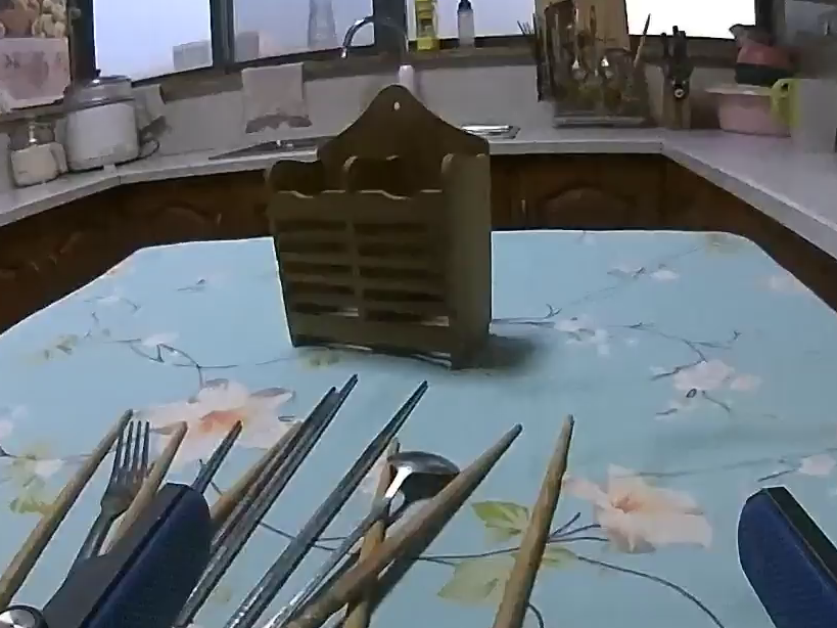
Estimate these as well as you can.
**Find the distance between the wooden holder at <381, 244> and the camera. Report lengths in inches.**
~16.2 in

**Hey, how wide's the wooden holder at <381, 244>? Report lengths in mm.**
~161 mm

